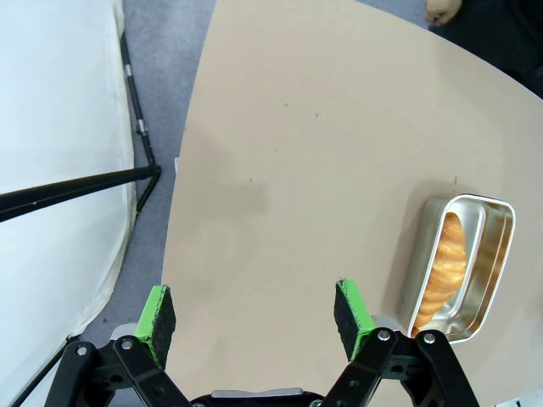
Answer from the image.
What's the range from the camera to the spot at (58, 354)? In cm, please.
Answer: 104.0 cm
What's the range from the camera to the spot at (94, 375)? In cm, please.
Answer: 8.0 cm
What's the range from the camera to the spot at (456, 186)? In cm, please.
Answer: 33.1 cm
What's the range from the camera to the spot at (174, 113)? In cm, please.
Answer: 110.2 cm
What's the range from the camera to the spot at (29, 192)? In cm, please.
Answer: 38.6 cm
What's the range from the camera to the spot at (449, 125)? In cm, please.
Answer: 31.5 cm
Guess how far the spot at (153, 108) is from the lens. In cm, please.
Answer: 109.2 cm
